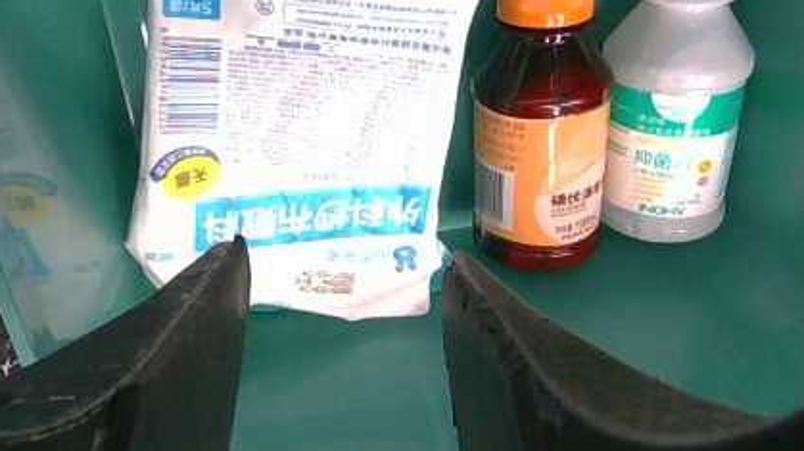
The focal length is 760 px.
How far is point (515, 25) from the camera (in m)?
0.224
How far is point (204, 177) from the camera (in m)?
0.220
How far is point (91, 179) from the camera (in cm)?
19.9
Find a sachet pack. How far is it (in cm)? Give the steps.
Location: (298, 137)
Endpoints: (145, 120), (446, 155)
Size in pixels = √((446 - 145)² + (155 - 120)²) = 303 px
Physical size ≈ 8.7 cm
Distance from the camera = focal length · physical size / size in pixels = 760 · 8.7 / 303 = 21.8 cm
